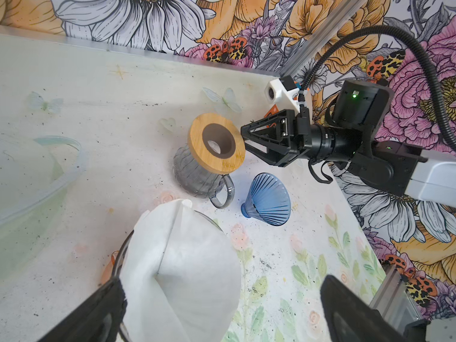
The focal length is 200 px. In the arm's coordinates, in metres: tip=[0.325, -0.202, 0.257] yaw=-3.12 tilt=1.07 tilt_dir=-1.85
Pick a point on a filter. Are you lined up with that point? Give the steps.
Filter: at (189, 265)
Going straight down, the gripper lands at: (156, 296)
Gap right in the image: about 0.028 m
Gap up in the image: about 0.026 m
Image right, in the arm's axes = (cos(yaw), sin(yaw)) = (cos(-3.12), sin(-3.12)) = (-1.000, -0.022)
Image up, in the arm's axes = (-sin(yaw), cos(yaw)) = (0.022, -1.000)
Move = gap right * image right + gap up * image up = 0.028 * (-1.000, -0.022) + 0.026 * (0.022, -1.000) = (-0.027, -0.027) m
Target = tip + move = (0.325, -0.202) + (-0.027, -0.027) = (0.298, -0.229) m
Distance to move = sqrt((-0.027)^2 + (-0.027)^2) = 0.038 m
Lined up (within 0.02 m)? 0.038 >= 0.02, so no
